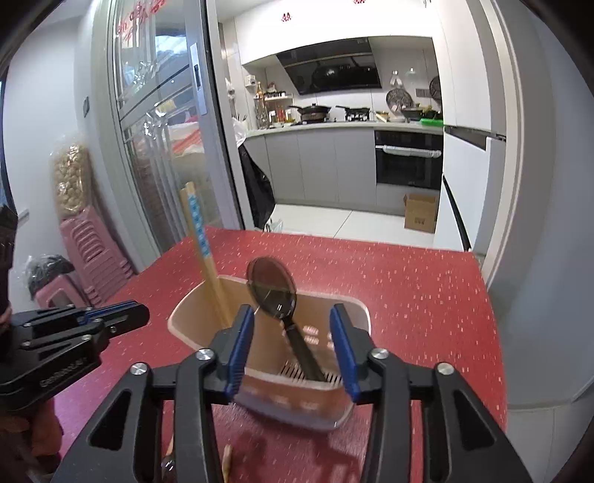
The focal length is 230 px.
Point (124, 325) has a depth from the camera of 12.8 cm.
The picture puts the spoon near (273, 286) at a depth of 18.0 cm.
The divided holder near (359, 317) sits 15.6 cm from the camera.
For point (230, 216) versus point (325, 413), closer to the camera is point (325, 413).
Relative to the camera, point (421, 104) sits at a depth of 150.2 cm.
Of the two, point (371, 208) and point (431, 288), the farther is point (371, 208).
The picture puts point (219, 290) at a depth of 20.5 cm.
